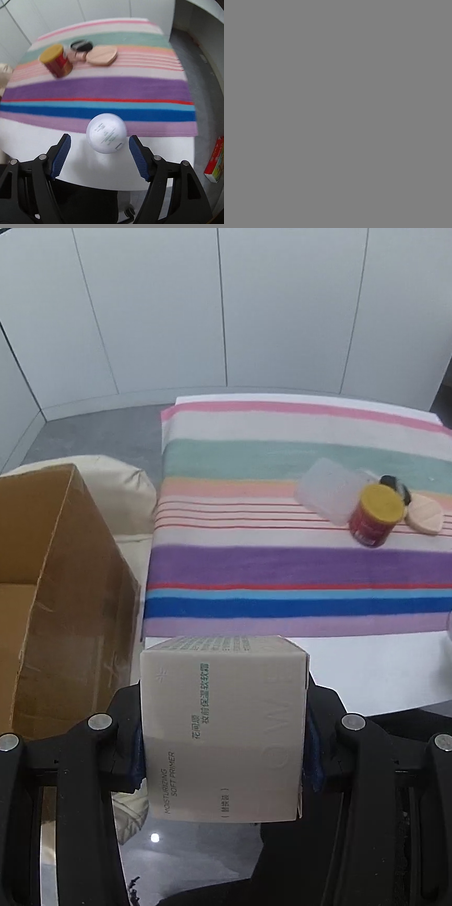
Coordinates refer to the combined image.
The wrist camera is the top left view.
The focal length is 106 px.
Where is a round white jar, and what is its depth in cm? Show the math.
Pixel: (106, 132)
Edge pixels: (86, 138), (126, 128)
Apparent size = sqrt((126 - 86)**2 + (138 - 128)**2) = 41 px
Physical size ~ 5.6 cm
Distance = focal length * physical size / apparent size = 106 * 5.6 / 41 = 14.5 cm
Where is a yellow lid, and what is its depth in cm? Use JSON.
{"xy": [52, 53], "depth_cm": 17.8}
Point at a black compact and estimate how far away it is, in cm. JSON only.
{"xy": [81, 45], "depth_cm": 20.8}
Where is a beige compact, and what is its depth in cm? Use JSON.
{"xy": [102, 55], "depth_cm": 20.6}
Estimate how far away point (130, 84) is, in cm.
18.4
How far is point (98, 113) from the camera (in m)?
0.17
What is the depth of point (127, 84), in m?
0.18
